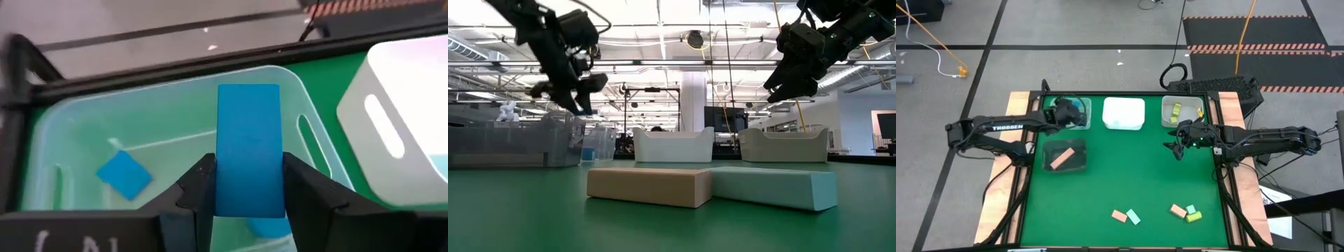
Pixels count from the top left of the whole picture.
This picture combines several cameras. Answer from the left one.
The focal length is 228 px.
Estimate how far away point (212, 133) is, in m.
0.246
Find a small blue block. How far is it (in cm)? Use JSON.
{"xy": [124, 174], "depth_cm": 20.3}
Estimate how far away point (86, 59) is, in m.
1.354
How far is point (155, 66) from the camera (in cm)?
26.7
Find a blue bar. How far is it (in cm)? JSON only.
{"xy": [249, 140], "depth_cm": 9.6}
